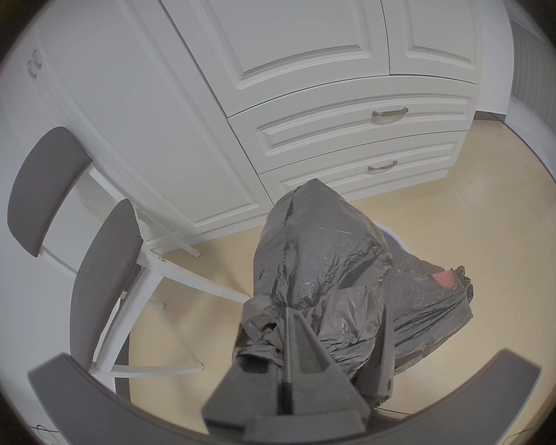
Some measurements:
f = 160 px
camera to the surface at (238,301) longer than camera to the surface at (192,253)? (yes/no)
No
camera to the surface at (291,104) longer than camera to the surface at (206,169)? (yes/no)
No
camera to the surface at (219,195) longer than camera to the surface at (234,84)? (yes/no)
Yes
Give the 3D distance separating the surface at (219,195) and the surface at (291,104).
I'd say 35.1 cm.
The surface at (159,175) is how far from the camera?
Looks like 41.3 cm.
